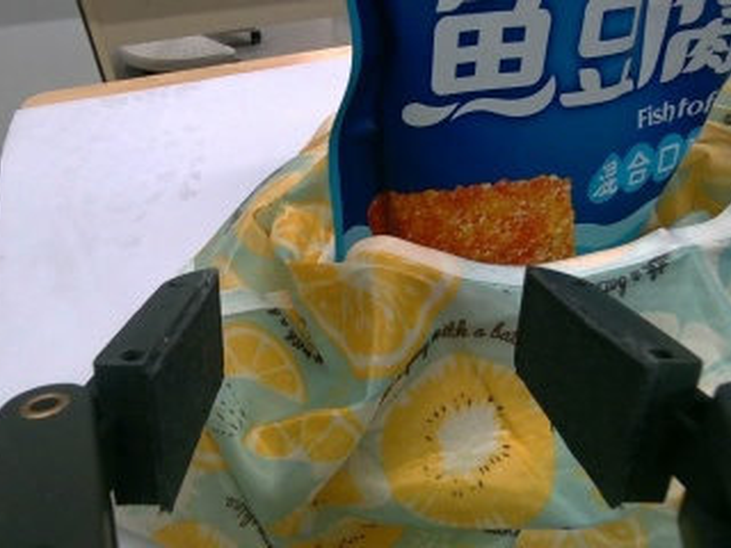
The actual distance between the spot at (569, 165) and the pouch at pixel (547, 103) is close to 2.5cm.
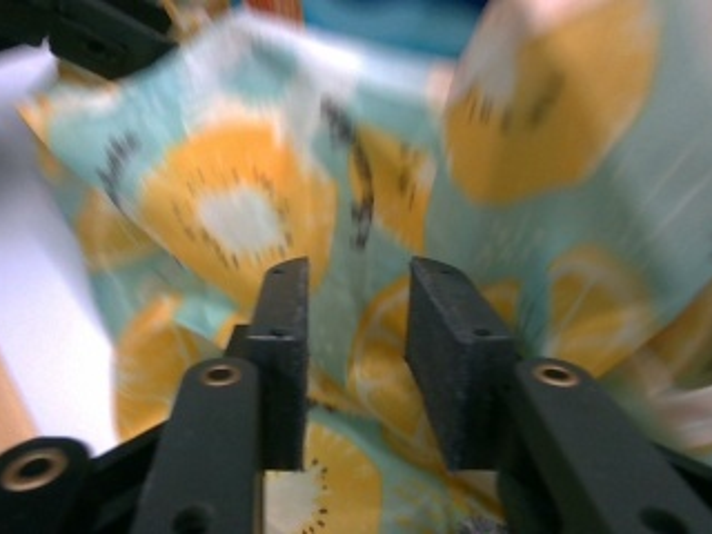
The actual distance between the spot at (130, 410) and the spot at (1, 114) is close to 21.7cm.
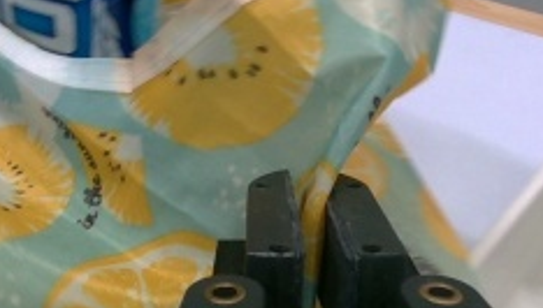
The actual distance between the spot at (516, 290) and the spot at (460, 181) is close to 8.7cm.
